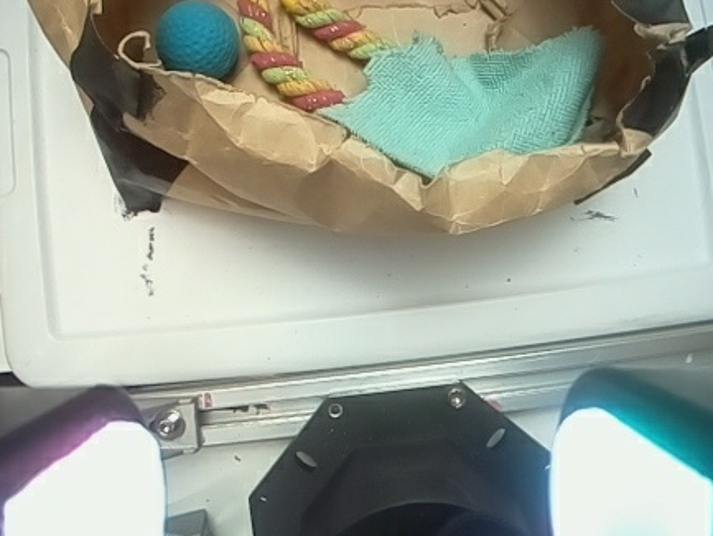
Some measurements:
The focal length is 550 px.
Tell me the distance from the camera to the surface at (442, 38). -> 29.3 centimeters
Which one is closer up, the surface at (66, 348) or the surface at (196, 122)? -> the surface at (196, 122)
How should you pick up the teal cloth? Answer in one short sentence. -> Pinch a raised fold of the cloth and lift it gently straight up.
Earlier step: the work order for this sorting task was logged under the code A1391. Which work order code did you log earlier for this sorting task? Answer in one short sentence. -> The work order code was A1391.
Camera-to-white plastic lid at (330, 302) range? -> 29.5 centimeters
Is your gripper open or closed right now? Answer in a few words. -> It is open.
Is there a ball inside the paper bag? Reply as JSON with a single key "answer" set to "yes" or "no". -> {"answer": "yes"}
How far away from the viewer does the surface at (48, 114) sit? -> 28.9 centimeters
